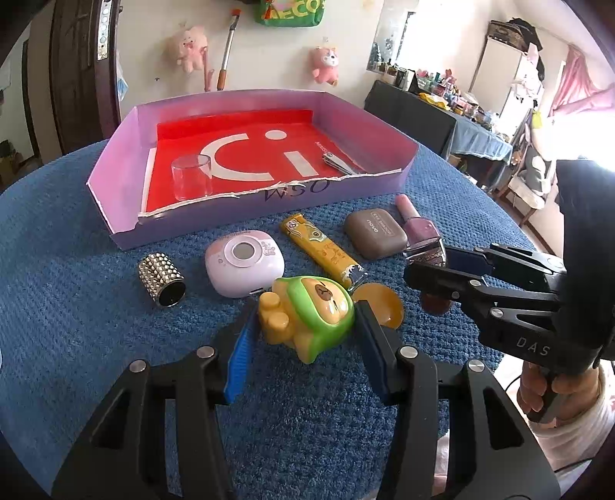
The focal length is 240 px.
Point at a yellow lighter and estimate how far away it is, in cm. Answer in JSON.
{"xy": [320, 250], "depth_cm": 17.5}
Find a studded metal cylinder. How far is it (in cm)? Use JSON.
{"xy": [161, 279], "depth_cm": 12.0}
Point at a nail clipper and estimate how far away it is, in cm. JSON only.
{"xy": [339, 164], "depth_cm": 27.0}
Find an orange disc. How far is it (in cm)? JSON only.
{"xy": [384, 308], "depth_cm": 13.8}
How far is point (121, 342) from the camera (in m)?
0.11
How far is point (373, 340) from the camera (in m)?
0.09
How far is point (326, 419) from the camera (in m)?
0.10
